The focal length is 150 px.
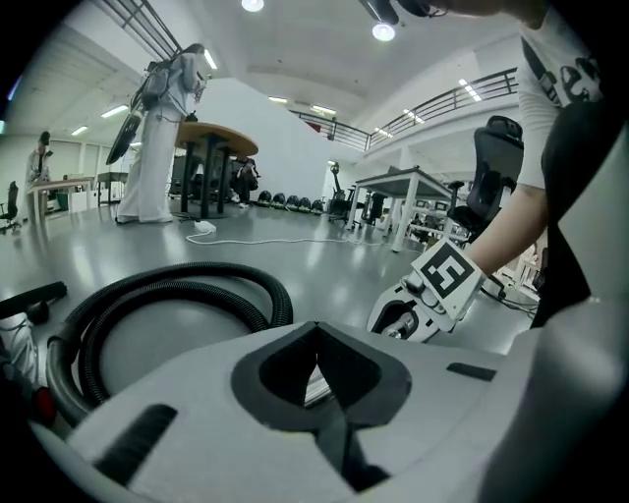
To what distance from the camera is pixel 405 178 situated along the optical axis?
1.176m

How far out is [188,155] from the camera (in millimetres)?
1069

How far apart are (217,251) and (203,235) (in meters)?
0.290

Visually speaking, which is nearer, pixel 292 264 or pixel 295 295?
pixel 295 295

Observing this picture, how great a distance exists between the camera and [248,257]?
23.40 inches

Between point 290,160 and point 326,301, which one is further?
point 290,160

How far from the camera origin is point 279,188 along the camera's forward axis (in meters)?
3.738

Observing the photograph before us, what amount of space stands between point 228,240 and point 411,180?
4.829ft

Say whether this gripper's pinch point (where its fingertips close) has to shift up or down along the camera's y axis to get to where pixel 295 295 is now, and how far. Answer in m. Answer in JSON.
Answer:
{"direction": "down", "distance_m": 0.077}

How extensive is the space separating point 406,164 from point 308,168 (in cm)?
267.1

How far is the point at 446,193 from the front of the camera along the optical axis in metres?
1.171

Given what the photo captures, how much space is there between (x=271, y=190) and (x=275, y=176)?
1.256 feet

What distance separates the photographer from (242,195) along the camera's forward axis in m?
2.755

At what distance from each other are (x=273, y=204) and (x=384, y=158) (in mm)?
4137

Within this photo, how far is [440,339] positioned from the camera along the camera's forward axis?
1.033 ft

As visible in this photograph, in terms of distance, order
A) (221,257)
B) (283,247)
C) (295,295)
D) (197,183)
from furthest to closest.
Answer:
1. (197,183)
2. (283,247)
3. (221,257)
4. (295,295)

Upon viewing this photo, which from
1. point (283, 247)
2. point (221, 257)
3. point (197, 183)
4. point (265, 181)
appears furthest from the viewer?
point (265, 181)

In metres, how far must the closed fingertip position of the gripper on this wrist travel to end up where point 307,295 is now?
0.334

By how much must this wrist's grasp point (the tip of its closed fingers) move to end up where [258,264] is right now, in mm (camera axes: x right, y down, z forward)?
(-222, 1, 444)

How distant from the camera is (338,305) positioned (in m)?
0.415

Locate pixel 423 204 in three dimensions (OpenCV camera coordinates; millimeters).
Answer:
(2424, -1027, 2801)

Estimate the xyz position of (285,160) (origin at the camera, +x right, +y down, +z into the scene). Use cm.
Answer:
(-76.8, -241.2, 357.1)

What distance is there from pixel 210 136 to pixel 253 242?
103.3 cm

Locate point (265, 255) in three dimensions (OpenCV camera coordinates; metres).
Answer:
(-0.219, 0.023, 0.651)

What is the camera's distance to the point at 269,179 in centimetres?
359.3

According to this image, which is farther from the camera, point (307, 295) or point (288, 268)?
point (288, 268)
